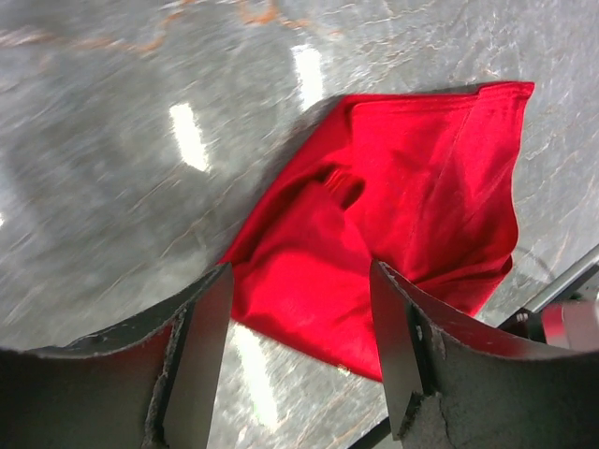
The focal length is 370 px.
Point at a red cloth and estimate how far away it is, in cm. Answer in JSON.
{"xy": [400, 181], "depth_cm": 21.8}
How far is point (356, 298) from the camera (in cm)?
21.8
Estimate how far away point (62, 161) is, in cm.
12.4
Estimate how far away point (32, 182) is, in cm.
12.1
